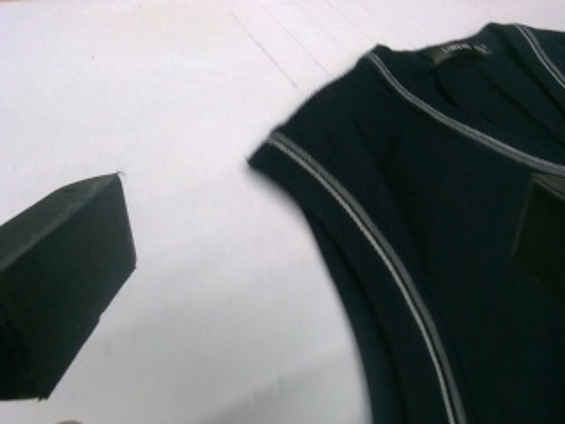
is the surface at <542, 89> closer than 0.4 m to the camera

Yep.

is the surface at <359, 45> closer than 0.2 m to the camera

Nope.

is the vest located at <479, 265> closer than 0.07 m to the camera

Nope.

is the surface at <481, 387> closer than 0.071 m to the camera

Nope.

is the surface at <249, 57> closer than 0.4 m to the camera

Yep.

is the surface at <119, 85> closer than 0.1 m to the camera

Nope.

